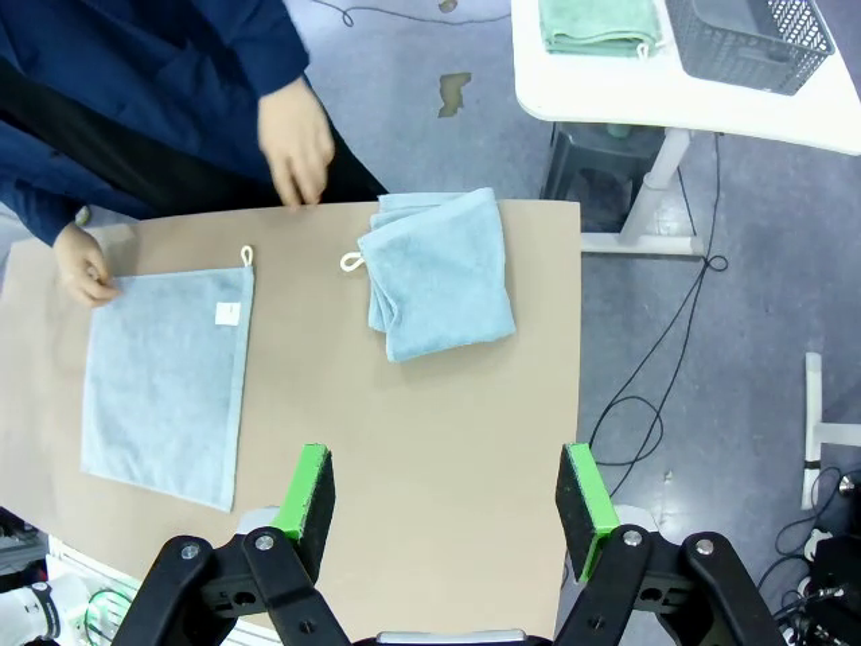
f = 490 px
how wide would u say the towel at 432,248 is
Report lengths in centimeters. Leave out the unit.
Answer: 16.1
Report the depth value at the white label. Report lengths in centimeters. Leave out the unit.
Answer: 64.9
Estimate, in the real 3D scene, the distance from the white label at 229,312 to the towel at 432,248. Report lengths in centimeters. Leave out the unit.
Answer: 30.5
Please compare the cloth at 166,355 and the towel at 432,248 and say which is nearer to the camera.
Answer: towel
